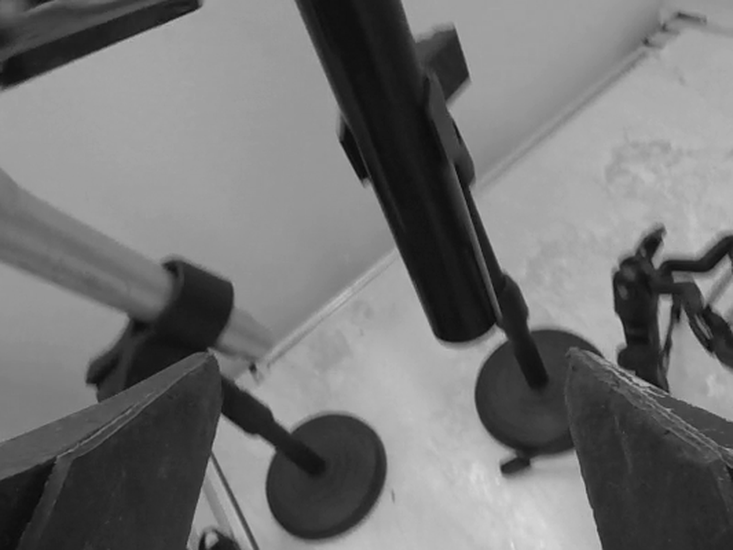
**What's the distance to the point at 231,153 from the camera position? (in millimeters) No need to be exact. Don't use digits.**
Five hundred fifty-eight millimetres.

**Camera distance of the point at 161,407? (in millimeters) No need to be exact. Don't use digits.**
One hundred millimetres.

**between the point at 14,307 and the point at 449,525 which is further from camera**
The point at 14,307.

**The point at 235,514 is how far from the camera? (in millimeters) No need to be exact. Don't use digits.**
Five hundred twenty-five millimetres.

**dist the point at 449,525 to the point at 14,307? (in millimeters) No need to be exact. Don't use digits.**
Four hundred eleven millimetres.

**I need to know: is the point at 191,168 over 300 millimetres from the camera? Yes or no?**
Yes.

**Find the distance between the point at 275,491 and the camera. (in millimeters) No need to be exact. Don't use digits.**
Five hundred seven millimetres.

